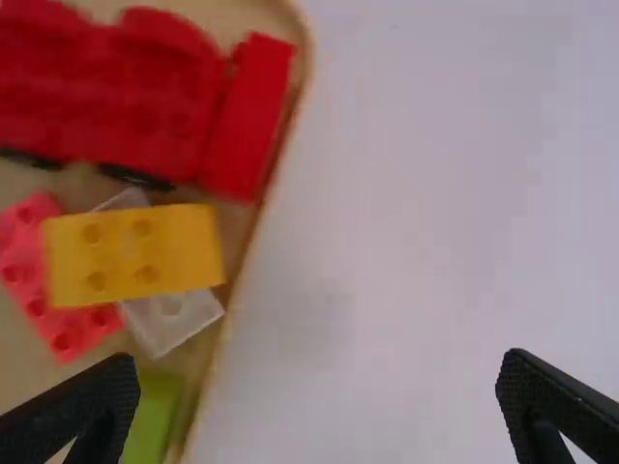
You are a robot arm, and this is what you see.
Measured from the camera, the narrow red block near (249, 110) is 14 centimeters away.
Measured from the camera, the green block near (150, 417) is 13 centimeters away.
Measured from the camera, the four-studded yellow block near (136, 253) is 13 centimeters away.
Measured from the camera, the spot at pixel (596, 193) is 21 centimeters away.
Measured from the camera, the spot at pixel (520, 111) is 20 centimeters away.
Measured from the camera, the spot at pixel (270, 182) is 17 centimeters away.
